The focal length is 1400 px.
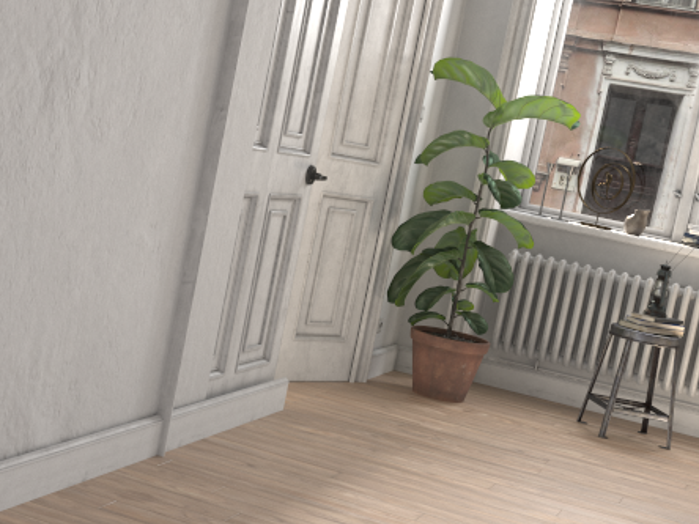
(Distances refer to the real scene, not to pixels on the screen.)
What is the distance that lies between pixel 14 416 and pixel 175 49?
122 centimetres

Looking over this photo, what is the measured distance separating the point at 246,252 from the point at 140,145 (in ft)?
3.73

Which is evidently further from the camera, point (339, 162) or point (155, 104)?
point (339, 162)

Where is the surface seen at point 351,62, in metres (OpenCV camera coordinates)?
(0.01, -0.91, 6.40)

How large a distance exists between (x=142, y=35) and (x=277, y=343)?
6.74 feet

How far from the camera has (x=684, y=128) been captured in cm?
753

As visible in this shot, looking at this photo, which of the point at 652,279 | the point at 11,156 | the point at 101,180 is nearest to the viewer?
the point at 11,156

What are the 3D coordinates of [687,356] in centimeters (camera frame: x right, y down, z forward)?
(168, 47, 715)

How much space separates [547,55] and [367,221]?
1673mm

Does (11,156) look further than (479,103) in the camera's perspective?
No

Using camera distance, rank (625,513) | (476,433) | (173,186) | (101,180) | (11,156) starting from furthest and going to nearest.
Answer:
(476,433)
(625,513)
(173,186)
(101,180)
(11,156)

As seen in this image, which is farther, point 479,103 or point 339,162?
point 479,103

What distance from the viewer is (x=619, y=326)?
6.80m

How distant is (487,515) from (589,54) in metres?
3.60

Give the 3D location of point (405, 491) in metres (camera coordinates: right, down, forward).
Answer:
(0.19, 0.80, 4.87)

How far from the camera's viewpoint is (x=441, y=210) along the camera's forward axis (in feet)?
22.5

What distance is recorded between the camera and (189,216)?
4.55 metres

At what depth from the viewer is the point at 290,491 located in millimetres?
4540

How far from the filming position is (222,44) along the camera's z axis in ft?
14.8

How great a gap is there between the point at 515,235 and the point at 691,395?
123 centimetres

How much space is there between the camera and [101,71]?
3.78 metres

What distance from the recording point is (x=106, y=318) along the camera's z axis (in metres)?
4.12

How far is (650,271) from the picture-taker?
24.2ft
